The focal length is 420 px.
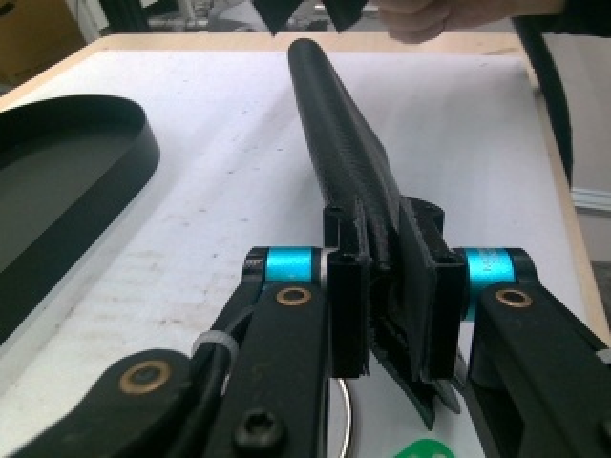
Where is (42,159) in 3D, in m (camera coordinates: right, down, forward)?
(-0.214, -0.057, 0.358)

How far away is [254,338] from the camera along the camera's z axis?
0.06 metres

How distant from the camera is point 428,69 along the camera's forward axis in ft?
1.30

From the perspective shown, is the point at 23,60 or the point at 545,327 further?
the point at 23,60

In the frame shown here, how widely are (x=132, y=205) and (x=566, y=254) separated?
0.27m

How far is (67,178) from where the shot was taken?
33.3 cm

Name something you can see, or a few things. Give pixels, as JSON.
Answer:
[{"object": "pouch", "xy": [344, 144]}]

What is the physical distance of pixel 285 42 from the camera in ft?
1.61

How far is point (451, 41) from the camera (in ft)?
1.46

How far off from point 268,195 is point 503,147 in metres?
0.17

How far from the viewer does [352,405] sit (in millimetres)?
173

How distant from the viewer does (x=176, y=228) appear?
0.27 meters

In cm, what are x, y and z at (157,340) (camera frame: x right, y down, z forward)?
(-7.2, 5.5, 21.2)

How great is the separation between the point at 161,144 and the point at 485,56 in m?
0.32

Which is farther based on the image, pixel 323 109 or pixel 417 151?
pixel 417 151

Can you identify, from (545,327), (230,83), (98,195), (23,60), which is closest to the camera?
(545,327)

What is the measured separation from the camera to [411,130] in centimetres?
31.9

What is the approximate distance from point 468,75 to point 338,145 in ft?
0.94
